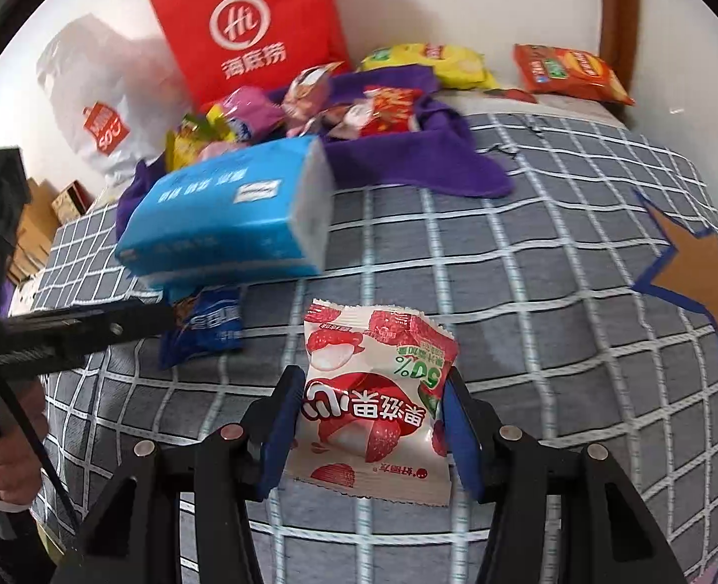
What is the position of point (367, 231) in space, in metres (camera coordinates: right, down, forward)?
(0.005, -0.041, 0.205)

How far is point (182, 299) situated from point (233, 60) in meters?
0.348

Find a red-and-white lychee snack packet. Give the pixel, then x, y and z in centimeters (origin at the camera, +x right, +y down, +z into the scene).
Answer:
(370, 395), at (0.4, 3.4, 9.9)

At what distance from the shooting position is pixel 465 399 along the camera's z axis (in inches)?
3.59

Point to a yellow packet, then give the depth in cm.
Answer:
(430, 62), 31.5 cm

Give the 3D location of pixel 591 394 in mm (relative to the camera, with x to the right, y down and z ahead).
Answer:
(111, 49, 111)

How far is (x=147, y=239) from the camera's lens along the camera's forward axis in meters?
0.167

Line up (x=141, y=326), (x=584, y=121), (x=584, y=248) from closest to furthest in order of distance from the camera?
1. (x=141, y=326)
2. (x=584, y=248)
3. (x=584, y=121)

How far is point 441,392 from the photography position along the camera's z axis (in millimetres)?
102

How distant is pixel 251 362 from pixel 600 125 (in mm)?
415

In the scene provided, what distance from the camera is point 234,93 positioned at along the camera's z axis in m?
0.265

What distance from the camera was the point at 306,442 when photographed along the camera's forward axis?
9.9cm

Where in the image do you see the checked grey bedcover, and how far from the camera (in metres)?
(540,255), 0.161 metres

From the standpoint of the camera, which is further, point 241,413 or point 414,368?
point 241,413

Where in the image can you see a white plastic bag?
[101, 105]

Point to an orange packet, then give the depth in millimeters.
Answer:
[570, 72], 282 millimeters

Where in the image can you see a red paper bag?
[250,30]

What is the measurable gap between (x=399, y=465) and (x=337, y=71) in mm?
423

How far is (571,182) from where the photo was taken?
19.4 cm

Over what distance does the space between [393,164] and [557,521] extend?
9.50 inches

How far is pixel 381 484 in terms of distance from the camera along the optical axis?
0.093 metres

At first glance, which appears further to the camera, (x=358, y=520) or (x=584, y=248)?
(x=584, y=248)

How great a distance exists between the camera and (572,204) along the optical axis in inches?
7.08
